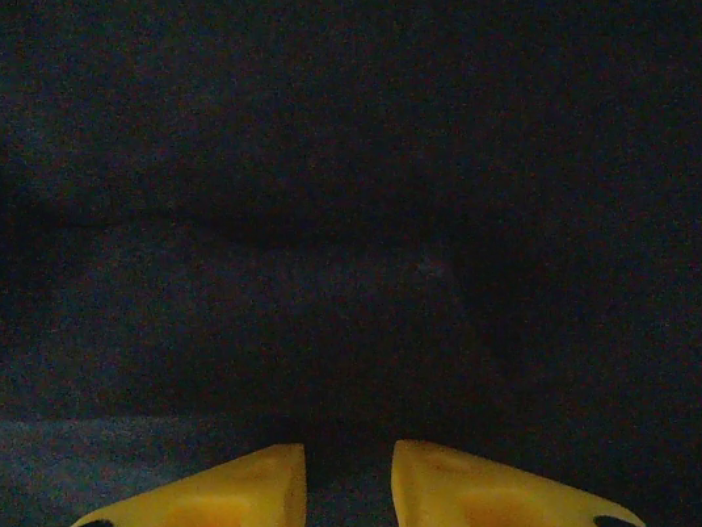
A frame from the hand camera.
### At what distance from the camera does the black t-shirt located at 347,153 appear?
Its depth is about 0.072 metres.

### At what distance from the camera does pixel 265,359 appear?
Its depth is about 0.081 metres.

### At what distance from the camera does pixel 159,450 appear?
Its depth is about 0.093 metres.

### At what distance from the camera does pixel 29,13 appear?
Its depth is about 0.076 metres.

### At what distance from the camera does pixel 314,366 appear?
Its depth is about 0.080 metres.

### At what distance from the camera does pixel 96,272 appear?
Its depth is about 0.082 metres.

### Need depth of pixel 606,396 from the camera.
Looks like 0.076 metres.

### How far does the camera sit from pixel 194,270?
0.078 metres from the camera.

